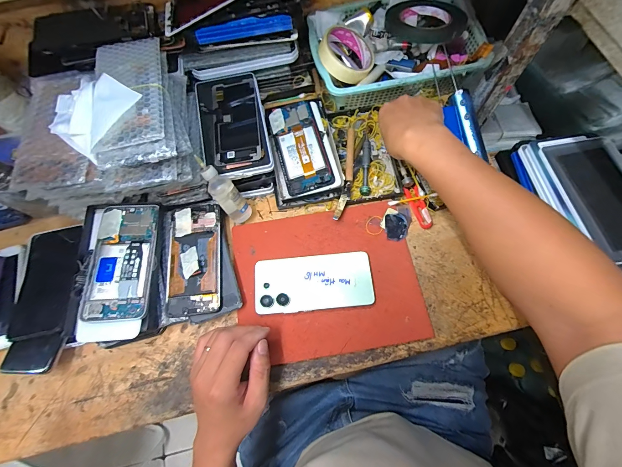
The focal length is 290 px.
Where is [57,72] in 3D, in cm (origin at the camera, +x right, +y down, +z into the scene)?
(-35.4, -22.4, 40.0)

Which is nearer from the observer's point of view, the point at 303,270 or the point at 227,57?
the point at 303,270

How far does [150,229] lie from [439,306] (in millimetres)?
409

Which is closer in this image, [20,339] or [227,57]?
[20,339]

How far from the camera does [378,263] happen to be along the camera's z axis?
0.41 meters

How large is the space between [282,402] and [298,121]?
1.586ft

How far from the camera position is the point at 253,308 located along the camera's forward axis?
1.263ft

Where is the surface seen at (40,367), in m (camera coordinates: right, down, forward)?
(-0.340, 0.168, 0.360)

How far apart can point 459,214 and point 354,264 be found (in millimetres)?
148

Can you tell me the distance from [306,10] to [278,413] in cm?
69.1

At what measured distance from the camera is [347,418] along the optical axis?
443 mm

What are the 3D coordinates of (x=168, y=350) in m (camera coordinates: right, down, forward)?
(-0.188, 0.155, 0.380)

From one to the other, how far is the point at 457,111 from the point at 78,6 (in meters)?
0.57

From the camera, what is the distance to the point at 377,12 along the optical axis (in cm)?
49.7

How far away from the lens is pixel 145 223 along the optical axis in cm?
40.2

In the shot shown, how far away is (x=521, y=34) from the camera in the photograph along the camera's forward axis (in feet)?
1.05

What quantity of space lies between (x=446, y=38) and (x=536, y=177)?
255 millimetres

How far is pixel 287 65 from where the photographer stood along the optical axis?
49.5 centimetres

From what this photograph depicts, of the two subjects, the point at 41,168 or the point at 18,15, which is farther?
the point at 18,15

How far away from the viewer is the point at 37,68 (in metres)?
0.41

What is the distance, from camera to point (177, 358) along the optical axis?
14.78 inches
